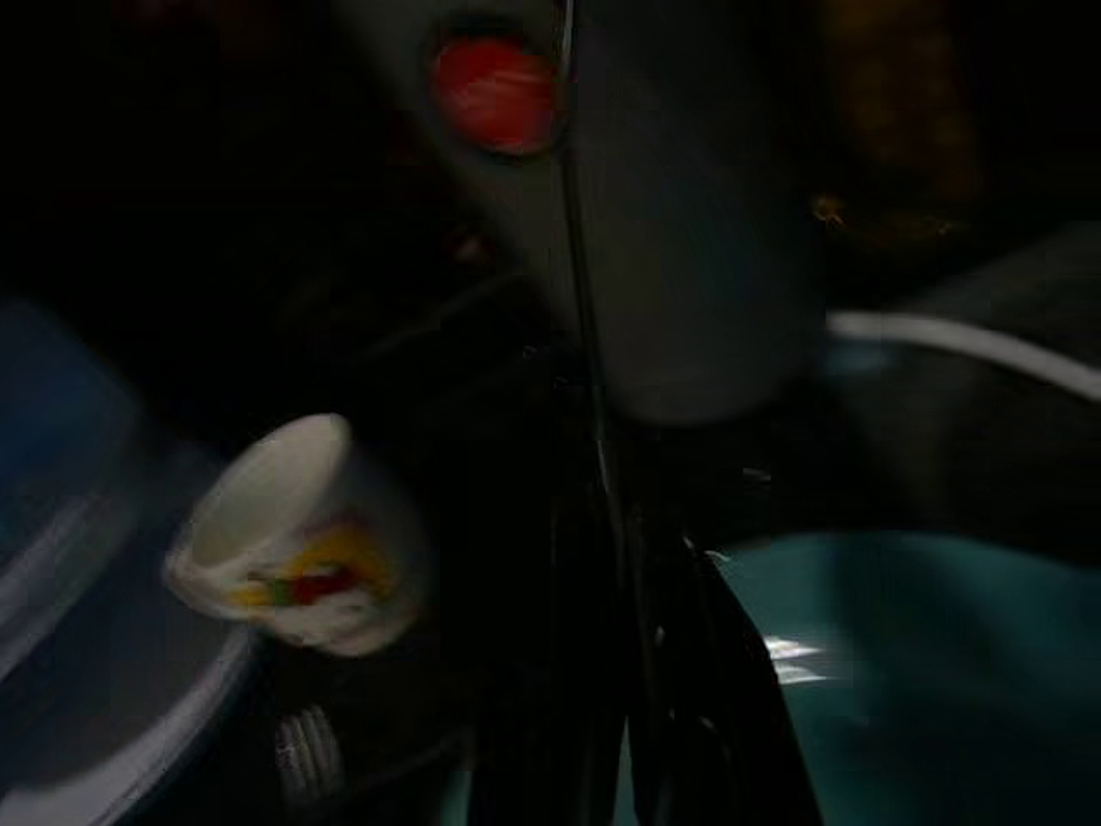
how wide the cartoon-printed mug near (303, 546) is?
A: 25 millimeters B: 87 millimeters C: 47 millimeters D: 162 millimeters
B
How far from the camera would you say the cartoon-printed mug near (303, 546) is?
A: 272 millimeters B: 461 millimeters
A
